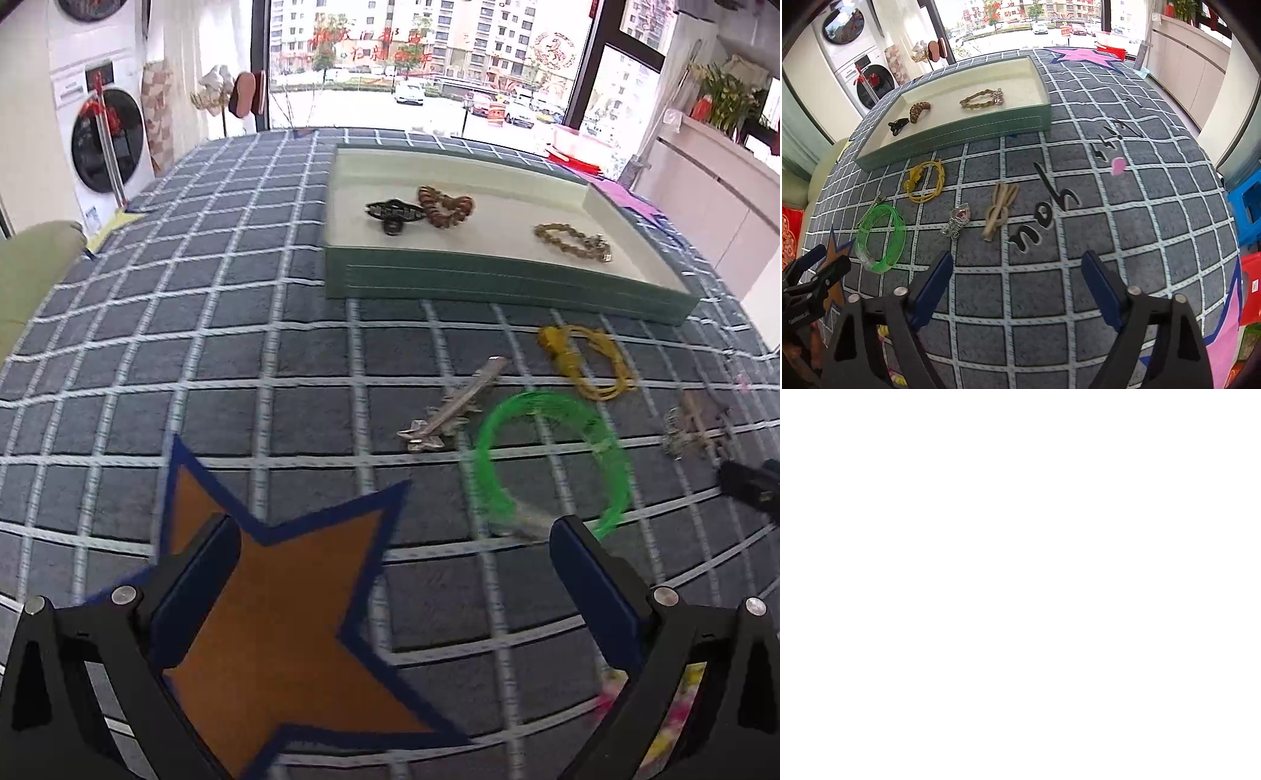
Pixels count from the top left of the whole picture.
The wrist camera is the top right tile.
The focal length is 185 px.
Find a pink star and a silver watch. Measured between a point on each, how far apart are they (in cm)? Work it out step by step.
Pink star: pixel (1084, 56), depth ≈ 31.9 cm
Silver watch: pixel (959, 222), depth ≈ 15.0 cm
Gap in the image plane ≈ 43.6 cm
Depth gap = 31.9 − 15.0 = 16.9 cm
Straight-line distance = √(gap in the image plane² + depth gap²) = √(43.6² + 16.9²) = 46.8 cm
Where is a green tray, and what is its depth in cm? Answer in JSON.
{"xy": [966, 131], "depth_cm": 18.5}
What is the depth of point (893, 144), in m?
0.183
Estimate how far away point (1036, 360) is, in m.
0.093
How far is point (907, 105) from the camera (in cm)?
31.0
